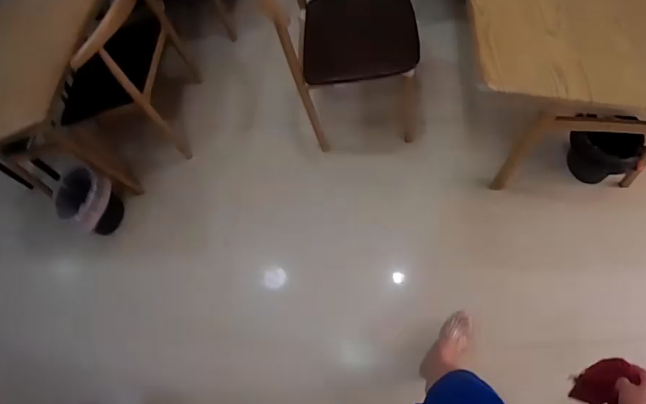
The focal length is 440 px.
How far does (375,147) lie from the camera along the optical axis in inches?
57.13

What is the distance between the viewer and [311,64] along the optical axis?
1214 mm

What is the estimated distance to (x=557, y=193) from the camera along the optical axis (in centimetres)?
133.7

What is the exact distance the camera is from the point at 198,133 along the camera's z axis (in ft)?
5.34

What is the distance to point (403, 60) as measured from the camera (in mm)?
1137

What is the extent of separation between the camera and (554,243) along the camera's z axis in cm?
138.4

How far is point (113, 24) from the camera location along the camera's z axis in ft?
3.43

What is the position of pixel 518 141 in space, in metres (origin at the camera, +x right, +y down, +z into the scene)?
(0.615, -0.202, 1.307)

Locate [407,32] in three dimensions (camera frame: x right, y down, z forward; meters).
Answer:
(0.219, -0.484, 1.173)

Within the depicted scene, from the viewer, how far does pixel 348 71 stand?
1174 millimetres

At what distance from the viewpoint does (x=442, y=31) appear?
1581 millimetres

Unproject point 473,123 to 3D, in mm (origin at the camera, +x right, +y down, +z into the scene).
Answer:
(501, -275, 1426)
